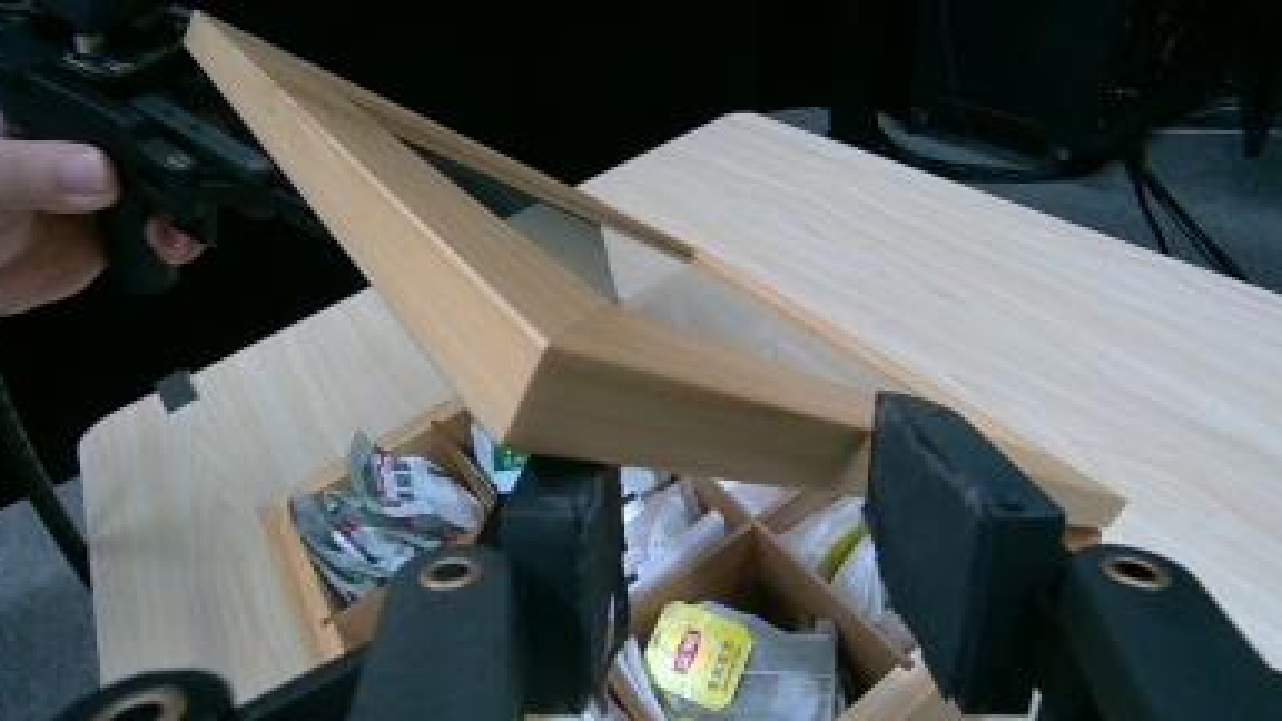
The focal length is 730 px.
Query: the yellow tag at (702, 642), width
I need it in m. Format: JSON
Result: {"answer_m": 0.030}
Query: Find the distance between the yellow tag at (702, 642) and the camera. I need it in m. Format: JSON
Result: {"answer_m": 0.238}
